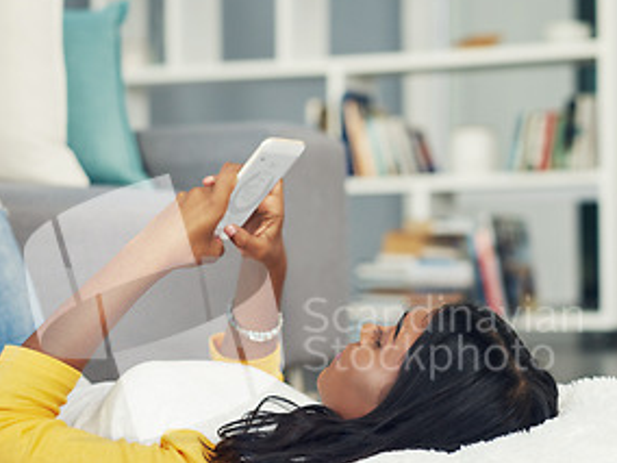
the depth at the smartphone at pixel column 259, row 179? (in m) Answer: Somewhere near 2.491 m.
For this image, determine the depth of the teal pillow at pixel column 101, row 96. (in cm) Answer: Roughly 384.4 cm from the viewpoint.
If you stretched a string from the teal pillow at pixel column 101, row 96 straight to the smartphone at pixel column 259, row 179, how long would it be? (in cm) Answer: My estimate is 141.4 cm.
